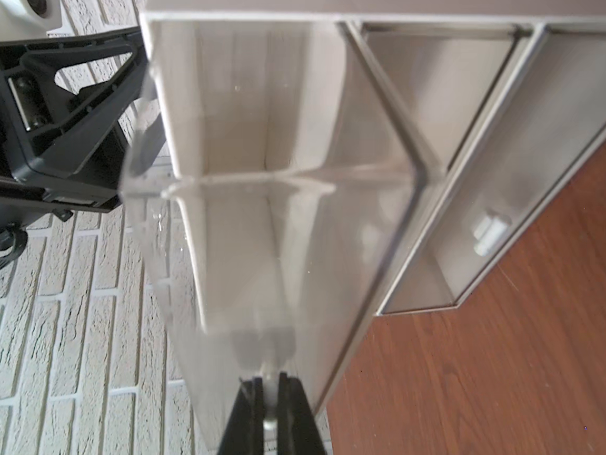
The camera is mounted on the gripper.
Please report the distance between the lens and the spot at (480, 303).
7.7 inches

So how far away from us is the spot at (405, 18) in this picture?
3.0 inches

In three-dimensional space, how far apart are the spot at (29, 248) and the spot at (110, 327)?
8.8 inches

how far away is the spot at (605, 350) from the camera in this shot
5.3 inches

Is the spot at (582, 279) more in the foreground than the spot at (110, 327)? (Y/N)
Y

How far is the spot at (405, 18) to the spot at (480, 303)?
6.2 inches

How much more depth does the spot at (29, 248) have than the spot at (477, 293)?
17.3 inches

